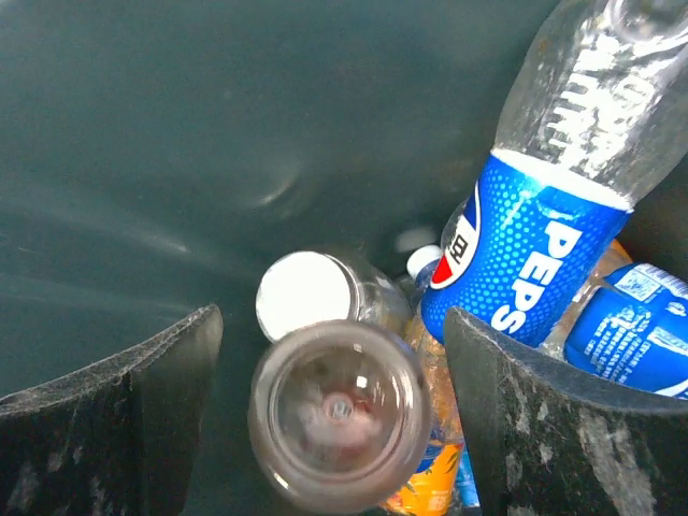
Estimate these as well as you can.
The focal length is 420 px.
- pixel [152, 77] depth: 13.2cm
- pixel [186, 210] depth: 18.8cm
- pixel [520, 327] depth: 16.3cm
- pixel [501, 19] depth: 17.2cm
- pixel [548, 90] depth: 14.3cm
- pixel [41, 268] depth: 14.8cm
